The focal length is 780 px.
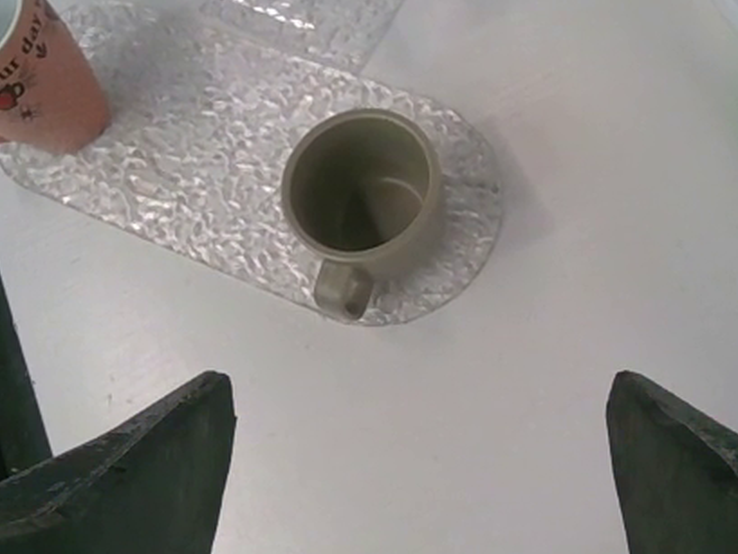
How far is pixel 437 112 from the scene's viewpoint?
0.383m

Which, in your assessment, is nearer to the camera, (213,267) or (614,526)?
(614,526)

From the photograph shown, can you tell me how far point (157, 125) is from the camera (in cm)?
41.7

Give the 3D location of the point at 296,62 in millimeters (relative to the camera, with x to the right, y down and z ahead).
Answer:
(-36, -111, 410)

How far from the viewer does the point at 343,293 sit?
316mm

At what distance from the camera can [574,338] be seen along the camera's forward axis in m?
0.334

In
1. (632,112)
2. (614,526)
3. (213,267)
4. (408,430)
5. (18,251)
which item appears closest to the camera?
(614,526)

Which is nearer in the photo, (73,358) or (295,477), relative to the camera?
(295,477)

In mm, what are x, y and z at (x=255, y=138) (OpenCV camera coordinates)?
(-56, -70, 401)

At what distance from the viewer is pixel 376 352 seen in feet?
1.156

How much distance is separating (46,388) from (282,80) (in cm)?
19.2

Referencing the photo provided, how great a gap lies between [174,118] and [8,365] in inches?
5.91

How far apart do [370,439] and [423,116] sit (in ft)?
0.518

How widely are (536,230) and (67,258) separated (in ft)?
0.772

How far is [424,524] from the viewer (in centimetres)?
32.4

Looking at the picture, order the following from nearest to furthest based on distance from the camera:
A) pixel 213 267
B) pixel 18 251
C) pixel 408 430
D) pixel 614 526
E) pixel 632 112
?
pixel 614 526 → pixel 408 430 → pixel 632 112 → pixel 213 267 → pixel 18 251

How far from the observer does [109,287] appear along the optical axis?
0.396 m

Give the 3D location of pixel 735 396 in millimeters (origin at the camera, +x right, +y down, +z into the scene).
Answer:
(152, 49, 311)

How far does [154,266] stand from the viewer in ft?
1.291

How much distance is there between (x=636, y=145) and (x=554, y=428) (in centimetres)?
13.7

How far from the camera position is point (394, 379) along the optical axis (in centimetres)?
34.7

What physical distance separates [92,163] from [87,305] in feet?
0.254
